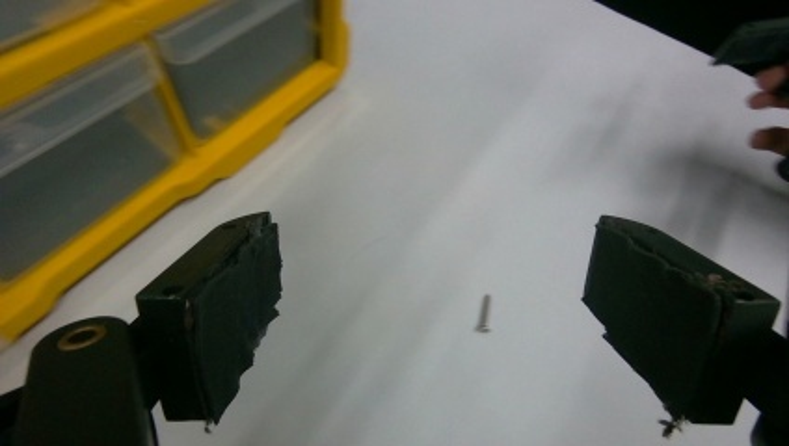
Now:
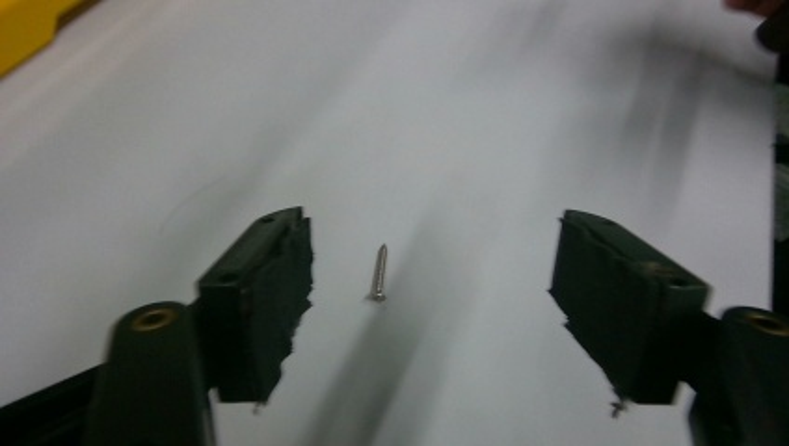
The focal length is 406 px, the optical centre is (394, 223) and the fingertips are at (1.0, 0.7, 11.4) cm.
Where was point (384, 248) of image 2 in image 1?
[488, 296]
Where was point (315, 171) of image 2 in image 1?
[442, 239]
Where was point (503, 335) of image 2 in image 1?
[571, 366]
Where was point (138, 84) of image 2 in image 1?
[330, 168]
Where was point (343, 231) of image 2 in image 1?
[460, 282]
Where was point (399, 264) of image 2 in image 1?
[499, 309]
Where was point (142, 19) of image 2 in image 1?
[332, 123]
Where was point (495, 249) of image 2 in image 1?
[568, 307]
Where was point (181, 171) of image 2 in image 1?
[357, 230]
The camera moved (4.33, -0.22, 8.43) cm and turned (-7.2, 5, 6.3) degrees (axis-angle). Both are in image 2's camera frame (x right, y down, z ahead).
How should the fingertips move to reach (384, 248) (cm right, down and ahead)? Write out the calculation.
Same point in image 1: (488, 296)
Lens distortion: small
With the camera's turn undone = (488, 296) rotated by (7.2, -5, -6.3) degrees = (455, 235)
Parallax in x = 455 - 384 = 71 px
Pixels from centre = 455 - 394 = 61 px
Depth = (focal length × move right - pixels from centre × move ahead) / parallax = (406 × 4.33 - 61 × 8.43) / 71 = (1757.98 - 514.23) / 71 = 1243.75 / 71 = 17.5 cm
Right of the camera = (x - centre x) × depth / focal length = (384 - 394) × 17.5 / 406 = -0.4 cm
Down from the camera = (y - centre y) × depth / focal length = (248 - 223) × 17.5 / 406 = 1.1 cm
Offset = (right, down, depth) - fingertips = (-0.4, 1.1, 17.5) - (1.0, 0.7, 11.4) = (-1.4, 0.4, 6.1) cm
Is that point where the fingertips would close? no
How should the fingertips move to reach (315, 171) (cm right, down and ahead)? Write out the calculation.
Same point in image 1: (442, 239)
Lens distortion: small
With the camera's turn undone = (442, 239) rotated by (7.2, -5, -6.3) degrees = (405, 185)
Parallax in x = 405 - 315 = 90 px
Pixels from centre = 405 - 394 = 11 px
Depth = (focal length × move right - pixels from centre × move ahead) / parallax = (406 × 4.33 - 11 × 8.43) / 90 = (1757.98 - 92.73) / 90 = 1665.25 / 90 = 18.5 cm
Right of the camera = (x - centre x) × depth / focal length = (315 - 394) × 18.5 / 406 = -3.6 cm
Down from the camera = (y - centre y) × depth / focal length = (171 - 223) × 18.5 / 406 = -2.4 cm
Offset = (right, down, depth) - fingertips = (-3.6, -2.4, 18.5) - (1.0, 0.7, 11.4) = (-4.6, -3.1, 7.1) cm
Is that point where the fingertips would close? no
